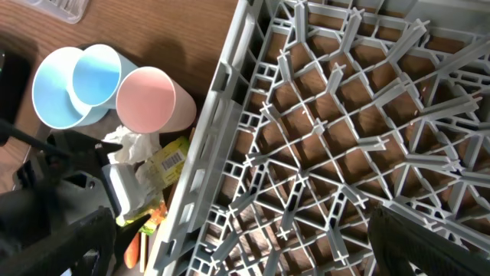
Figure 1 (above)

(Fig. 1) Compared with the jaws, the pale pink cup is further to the left in the image.
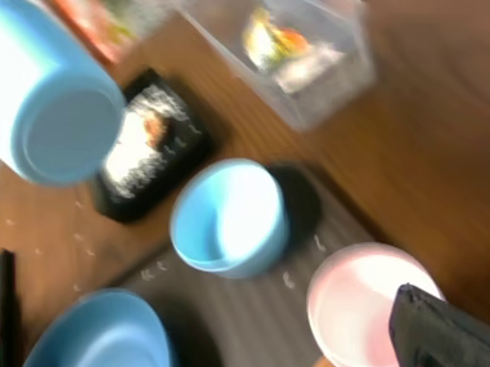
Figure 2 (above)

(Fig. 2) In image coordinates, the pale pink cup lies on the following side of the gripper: right.
